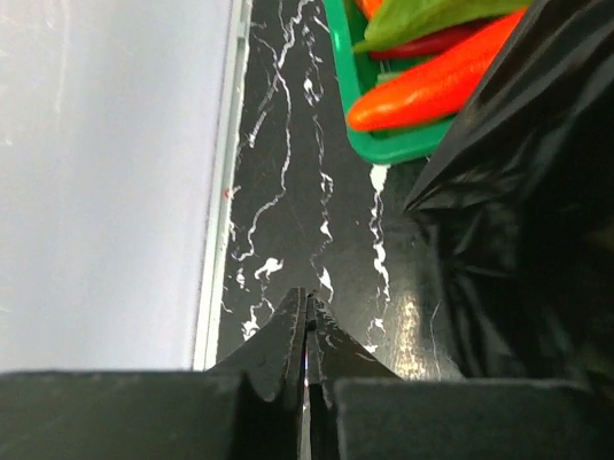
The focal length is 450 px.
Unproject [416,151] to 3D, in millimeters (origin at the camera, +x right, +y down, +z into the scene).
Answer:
(55, -40, 228)

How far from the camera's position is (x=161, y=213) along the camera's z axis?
1.100 ft

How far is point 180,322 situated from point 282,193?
0.453 feet

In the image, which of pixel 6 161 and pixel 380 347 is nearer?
pixel 6 161

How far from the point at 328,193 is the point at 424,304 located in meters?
0.097

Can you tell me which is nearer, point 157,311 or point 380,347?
point 380,347

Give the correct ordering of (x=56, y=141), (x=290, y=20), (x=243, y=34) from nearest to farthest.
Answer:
(x=56, y=141) → (x=290, y=20) → (x=243, y=34)

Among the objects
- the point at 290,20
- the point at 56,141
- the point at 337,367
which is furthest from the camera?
the point at 290,20

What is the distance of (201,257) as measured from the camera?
372mm

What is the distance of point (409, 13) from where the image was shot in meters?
0.227

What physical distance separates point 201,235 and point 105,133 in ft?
0.395

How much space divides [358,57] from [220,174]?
0.153 m

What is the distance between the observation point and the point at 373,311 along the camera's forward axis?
28.8 centimetres

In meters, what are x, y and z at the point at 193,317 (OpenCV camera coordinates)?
(-0.089, 0.069, 0.349)

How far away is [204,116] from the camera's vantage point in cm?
37.6

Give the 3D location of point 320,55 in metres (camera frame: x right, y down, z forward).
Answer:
(0.010, -0.124, 0.322)

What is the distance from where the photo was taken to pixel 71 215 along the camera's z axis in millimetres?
264

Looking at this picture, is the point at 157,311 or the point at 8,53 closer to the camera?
the point at 8,53

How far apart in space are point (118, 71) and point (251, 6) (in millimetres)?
120

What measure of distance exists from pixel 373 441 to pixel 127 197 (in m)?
0.304

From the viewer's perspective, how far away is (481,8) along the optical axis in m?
0.222

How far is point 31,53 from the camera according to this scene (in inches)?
9.35

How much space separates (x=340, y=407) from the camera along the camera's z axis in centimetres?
3.4
